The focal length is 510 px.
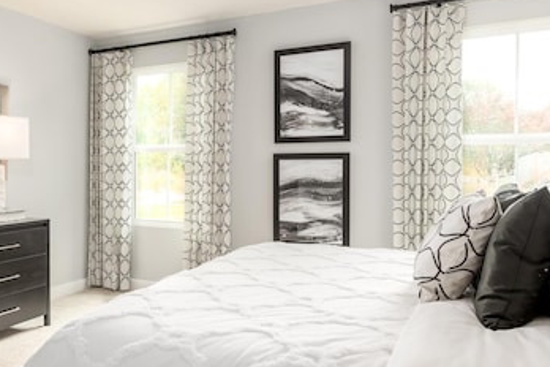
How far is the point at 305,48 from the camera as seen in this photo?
14.1 ft

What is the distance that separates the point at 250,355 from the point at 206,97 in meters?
3.46

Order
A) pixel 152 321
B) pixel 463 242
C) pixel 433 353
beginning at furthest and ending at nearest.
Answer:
1. pixel 463 242
2. pixel 152 321
3. pixel 433 353

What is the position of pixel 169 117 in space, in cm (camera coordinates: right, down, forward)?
(-103, -64, 488)

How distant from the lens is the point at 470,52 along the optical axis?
401 cm

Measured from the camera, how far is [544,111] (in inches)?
153

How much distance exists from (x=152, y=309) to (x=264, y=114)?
3004mm

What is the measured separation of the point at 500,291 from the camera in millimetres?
1566

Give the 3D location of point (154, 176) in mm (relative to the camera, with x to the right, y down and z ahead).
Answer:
(-1204, -71, 4958)

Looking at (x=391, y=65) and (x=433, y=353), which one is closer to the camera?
(x=433, y=353)

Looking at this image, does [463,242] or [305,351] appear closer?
[305,351]

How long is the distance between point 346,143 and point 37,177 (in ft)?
8.89

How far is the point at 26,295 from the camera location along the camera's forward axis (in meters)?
3.52

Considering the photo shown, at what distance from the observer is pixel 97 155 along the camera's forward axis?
494cm

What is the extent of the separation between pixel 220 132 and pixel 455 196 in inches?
75.6

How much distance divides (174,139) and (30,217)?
152cm

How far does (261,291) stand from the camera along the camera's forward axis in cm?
202

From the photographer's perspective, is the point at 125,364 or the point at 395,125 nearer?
the point at 125,364

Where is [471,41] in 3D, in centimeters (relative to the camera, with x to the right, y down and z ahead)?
(138, -102, 399)

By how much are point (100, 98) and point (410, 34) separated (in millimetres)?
2865

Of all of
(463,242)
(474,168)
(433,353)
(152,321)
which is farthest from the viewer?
(474,168)

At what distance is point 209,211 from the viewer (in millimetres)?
4552

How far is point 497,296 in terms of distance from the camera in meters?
1.57
